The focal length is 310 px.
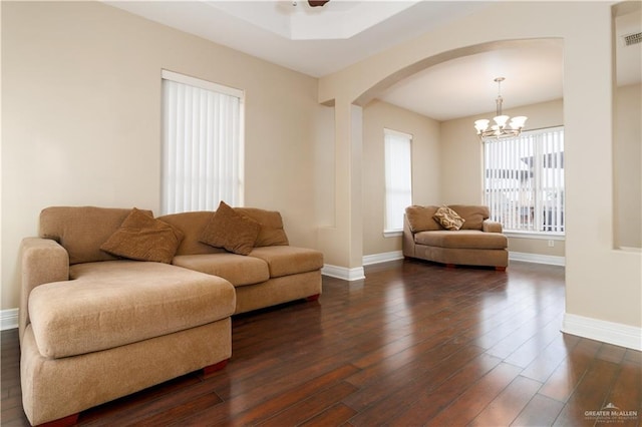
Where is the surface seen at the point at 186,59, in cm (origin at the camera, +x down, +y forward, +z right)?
(-169, 343, -148)

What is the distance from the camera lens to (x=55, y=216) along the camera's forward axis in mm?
2441

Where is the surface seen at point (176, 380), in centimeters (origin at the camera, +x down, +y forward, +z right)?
(93, 175, -81)

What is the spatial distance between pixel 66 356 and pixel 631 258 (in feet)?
11.0

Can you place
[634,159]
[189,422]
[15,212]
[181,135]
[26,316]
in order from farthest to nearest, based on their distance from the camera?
[634,159] > [181,135] > [15,212] > [26,316] > [189,422]

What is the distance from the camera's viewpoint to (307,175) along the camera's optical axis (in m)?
4.62

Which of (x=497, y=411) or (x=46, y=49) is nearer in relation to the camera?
(x=497, y=411)

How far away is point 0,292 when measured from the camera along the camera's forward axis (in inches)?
96.9

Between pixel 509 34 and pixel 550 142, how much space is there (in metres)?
3.92

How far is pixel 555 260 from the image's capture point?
18.1 ft

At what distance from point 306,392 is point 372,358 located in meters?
0.55

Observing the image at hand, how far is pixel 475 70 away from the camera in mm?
4406

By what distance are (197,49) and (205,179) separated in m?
1.46

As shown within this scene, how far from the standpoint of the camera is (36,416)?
4.19ft

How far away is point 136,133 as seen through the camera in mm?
3100

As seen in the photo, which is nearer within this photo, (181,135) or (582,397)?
(582,397)

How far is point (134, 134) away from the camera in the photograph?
10.1 ft

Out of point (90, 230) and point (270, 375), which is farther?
point (90, 230)

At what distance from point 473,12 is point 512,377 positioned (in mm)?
3148

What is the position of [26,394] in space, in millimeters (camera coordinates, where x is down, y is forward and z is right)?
(760, 1310, -1236)

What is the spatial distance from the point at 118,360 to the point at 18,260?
181cm

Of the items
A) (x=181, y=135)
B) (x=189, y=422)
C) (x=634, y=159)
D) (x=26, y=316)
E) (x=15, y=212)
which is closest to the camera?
(x=189, y=422)

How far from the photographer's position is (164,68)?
328cm
